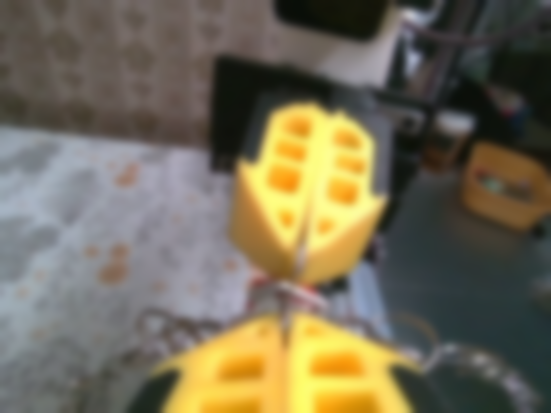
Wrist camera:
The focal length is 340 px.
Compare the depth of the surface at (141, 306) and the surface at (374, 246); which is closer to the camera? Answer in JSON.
{"value": "surface at (141, 306)"}
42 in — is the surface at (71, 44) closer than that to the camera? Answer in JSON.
{"value": true}
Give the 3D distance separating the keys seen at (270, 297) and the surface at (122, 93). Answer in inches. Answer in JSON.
{"value_in": 29.5}
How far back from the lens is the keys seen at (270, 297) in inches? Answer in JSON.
{"value_in": 4.1}
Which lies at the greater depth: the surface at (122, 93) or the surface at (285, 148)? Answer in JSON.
{"value": "surface at (122, 93)"}
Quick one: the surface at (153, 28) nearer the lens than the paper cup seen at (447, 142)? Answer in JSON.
{"value": true}
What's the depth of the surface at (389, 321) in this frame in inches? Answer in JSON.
{"value_in": 18.6}
